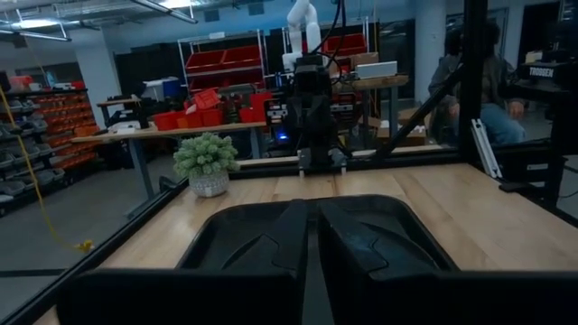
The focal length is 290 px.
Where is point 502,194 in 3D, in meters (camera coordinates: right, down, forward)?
(0.399, 0.055, 0.546)

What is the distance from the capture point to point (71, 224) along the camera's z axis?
2.78 metres

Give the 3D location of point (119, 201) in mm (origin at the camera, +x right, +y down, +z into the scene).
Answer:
(-1905, 405, 3231)

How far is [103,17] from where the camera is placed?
15.062 ft

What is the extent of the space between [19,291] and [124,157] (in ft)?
9.38

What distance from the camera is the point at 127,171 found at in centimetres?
435.0

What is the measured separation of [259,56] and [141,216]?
404.2cm

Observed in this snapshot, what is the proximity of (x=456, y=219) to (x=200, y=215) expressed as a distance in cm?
47.9

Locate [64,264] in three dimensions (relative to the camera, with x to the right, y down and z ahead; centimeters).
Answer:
(-165.7, 72.3, 211.7)

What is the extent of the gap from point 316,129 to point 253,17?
4.60 meters

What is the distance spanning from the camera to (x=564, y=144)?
2.308 ft

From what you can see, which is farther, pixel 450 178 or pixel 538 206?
pixel 450 178

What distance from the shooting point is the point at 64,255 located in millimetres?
2244

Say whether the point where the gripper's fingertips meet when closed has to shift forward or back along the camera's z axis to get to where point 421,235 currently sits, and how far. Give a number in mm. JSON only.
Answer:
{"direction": "forward", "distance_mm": 310}

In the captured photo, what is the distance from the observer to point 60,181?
3888 mm

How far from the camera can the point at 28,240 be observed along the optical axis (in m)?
2.54

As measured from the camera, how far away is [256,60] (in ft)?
13.99

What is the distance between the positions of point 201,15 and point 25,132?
297.1 centimetres

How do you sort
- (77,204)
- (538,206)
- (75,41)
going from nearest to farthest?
(538,206)
(77,204)
(75,41)

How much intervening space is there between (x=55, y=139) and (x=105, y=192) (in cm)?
121.5

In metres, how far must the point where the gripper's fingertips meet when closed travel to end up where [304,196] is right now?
0.53

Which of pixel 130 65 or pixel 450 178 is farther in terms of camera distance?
pixel 130 65

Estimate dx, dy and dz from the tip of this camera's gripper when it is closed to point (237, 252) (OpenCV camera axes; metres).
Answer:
(-0.088, 0.110, 0.323)

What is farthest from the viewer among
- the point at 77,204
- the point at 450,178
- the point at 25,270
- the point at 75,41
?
the point at 75,41

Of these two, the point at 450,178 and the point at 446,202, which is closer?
the point at 446,202

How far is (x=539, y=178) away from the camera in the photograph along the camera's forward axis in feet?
2.32

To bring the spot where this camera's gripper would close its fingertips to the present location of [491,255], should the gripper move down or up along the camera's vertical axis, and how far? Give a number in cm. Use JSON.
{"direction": "down", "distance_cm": 10.1}
